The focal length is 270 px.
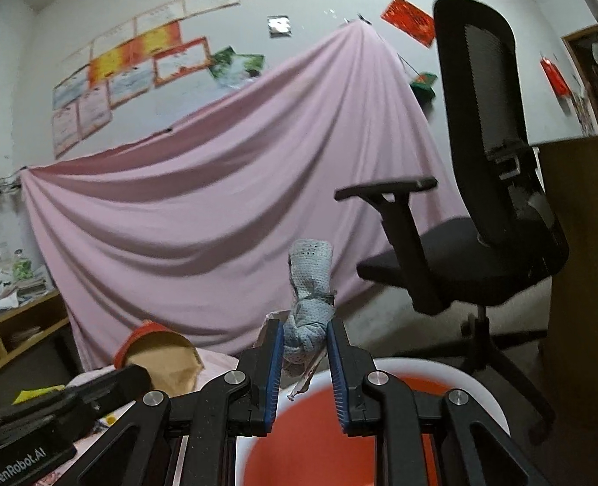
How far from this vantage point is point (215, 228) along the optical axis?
0.974 meters

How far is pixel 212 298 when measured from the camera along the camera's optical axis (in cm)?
97.9

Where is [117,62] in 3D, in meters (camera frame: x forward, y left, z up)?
(0.893, 0.921, 0.943)

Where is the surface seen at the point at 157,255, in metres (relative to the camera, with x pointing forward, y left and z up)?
(0.948, 0.555, -0.044)

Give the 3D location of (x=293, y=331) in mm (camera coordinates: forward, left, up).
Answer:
(116, 3, -40)

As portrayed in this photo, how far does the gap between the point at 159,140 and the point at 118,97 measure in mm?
416

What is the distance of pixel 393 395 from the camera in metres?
0.065

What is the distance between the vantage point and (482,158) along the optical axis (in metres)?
0.344

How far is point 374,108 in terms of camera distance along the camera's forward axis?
1.008 metres

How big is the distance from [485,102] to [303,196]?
766 mm

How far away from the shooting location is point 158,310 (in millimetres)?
928

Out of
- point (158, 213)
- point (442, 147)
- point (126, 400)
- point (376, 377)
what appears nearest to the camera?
point (376, 377)

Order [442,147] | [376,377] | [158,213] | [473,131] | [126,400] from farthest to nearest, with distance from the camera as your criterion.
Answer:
[442,147], [158,213], [473,131], [126,400], [376,377]

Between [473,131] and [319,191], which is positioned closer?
[473,131]

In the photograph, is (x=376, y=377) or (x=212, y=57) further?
(x=212, y=57)

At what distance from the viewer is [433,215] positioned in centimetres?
109.0

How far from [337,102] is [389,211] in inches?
30.02

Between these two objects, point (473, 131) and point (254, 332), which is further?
point (254, 332)

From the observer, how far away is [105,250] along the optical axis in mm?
911

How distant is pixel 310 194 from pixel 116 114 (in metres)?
0.994

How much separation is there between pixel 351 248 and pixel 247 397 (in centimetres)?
97.9

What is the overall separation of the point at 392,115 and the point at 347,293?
78.8 centimetres

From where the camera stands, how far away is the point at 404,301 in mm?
1176
